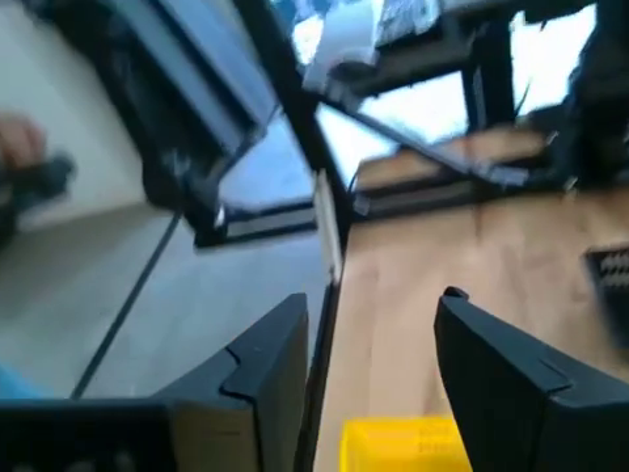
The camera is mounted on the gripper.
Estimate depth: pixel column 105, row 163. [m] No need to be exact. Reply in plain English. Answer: From the lens, pixel column 105, row 163 is about 2.66 m away.
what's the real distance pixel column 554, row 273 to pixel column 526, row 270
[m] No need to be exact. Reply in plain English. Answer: Between pixel column 554, row 273 and pixel column 526, row 270, the distance is 0.03 m.
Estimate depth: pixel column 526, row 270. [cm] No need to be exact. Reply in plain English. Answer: Pixel column 526, row 270 lies at roughly 49 cm from the camera.
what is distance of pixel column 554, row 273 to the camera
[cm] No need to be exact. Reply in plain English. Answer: Pixel column 554, row 273 sits 47 cm from the camera.
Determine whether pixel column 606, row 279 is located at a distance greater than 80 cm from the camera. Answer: No.
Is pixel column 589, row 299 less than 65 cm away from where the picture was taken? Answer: Yes.
